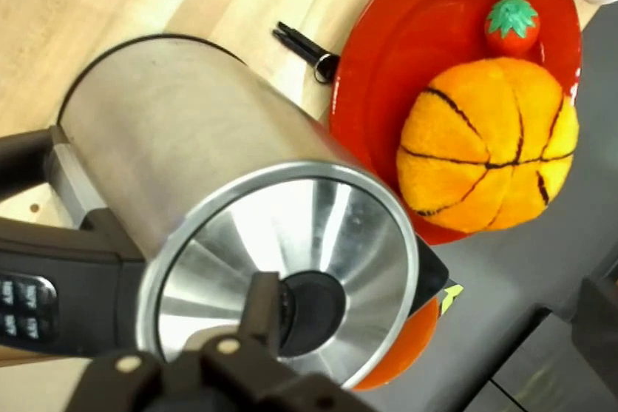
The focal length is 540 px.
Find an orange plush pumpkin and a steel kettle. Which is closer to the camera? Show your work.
Orange plush pumpkin: at (493, 144), depth ~ 39.3 cm
Steel kettle: at (190, 123), depth ~ 22.1 cm
Depths: 22.1 < 39.3
Closer: steel kettle
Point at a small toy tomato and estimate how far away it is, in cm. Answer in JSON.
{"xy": [512, 29], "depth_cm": 43.5}
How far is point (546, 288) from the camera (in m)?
2.617
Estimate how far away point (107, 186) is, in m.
0.227
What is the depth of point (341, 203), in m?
0.201
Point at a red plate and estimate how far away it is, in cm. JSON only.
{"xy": [374, 63], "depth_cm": 41.8}
